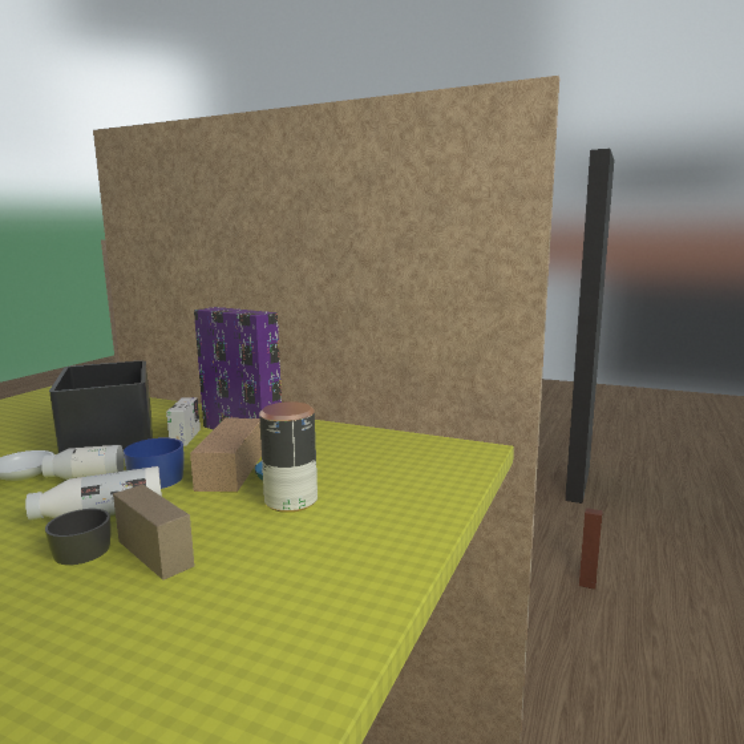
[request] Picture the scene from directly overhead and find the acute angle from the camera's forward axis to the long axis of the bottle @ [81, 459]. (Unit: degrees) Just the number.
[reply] 79
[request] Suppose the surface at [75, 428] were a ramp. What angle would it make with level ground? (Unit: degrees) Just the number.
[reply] 90
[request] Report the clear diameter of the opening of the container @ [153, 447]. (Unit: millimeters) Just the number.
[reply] 70
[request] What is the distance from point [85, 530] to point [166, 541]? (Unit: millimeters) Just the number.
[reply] 144
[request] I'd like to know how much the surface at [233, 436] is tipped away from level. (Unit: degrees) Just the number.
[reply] 0
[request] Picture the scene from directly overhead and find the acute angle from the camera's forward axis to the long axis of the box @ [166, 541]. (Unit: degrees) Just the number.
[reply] 45
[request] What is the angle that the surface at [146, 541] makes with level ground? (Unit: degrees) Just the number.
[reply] 90
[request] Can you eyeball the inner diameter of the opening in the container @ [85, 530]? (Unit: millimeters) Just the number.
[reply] 56
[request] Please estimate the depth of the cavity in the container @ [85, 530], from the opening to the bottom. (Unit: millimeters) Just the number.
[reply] 28
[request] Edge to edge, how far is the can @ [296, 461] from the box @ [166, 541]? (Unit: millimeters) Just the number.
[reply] 125
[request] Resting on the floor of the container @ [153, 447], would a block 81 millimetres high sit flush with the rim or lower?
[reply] no
